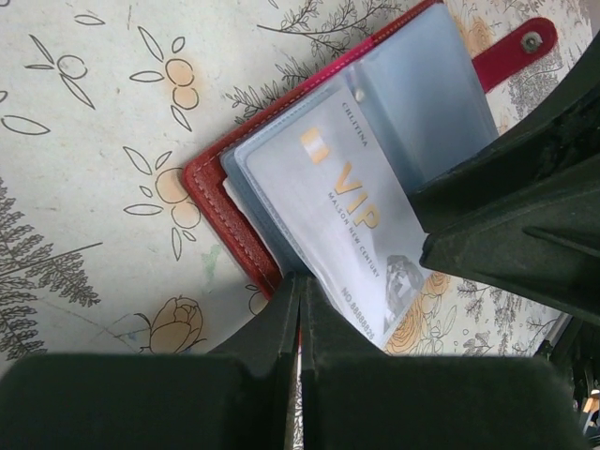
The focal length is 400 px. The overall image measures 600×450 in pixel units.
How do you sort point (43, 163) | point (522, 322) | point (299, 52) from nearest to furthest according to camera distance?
point (43, 163) < point (299, 52) < point (522, 322)

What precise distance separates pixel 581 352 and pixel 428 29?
32.4cm

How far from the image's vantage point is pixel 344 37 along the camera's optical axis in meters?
0.18

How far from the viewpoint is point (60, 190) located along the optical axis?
10.6 centimetres

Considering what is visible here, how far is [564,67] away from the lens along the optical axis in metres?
0.41

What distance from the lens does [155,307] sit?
0.12 meters

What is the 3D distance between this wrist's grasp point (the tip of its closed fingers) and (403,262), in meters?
0.04

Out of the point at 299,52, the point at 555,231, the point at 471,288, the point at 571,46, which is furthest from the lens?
the point at 571,46

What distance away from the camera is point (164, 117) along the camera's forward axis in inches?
4.96

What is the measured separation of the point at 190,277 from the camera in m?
0.13

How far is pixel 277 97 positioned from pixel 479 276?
0.329 ft

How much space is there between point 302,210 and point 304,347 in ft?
0.20

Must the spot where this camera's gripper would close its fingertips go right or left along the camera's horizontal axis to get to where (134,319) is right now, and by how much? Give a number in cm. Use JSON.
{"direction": "left", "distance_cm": 4.8}

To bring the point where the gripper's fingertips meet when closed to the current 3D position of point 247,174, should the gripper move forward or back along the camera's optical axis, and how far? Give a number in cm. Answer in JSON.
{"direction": "back", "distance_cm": 2.3}

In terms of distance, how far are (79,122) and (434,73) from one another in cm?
14.8

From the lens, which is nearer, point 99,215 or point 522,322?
point 99,215

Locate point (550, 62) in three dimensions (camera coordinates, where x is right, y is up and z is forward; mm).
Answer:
(239, 155, 378)

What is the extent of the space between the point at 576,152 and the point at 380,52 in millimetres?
92

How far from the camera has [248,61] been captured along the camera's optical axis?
0.487 feet

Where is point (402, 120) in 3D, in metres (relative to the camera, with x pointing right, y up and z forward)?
(0.043, 0.044, 0.170)

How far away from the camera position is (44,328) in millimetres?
102

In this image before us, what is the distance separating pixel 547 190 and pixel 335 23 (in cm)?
11.5

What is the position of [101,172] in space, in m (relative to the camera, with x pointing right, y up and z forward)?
(-0.055, 0.015, 0.113)

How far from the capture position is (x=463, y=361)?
0.03m

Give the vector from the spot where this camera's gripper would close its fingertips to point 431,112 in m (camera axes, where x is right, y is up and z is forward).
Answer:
(0.059, 0.071, 0.032)

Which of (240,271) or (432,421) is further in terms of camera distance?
(240,271)

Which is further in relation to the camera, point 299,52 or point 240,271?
point 299,52
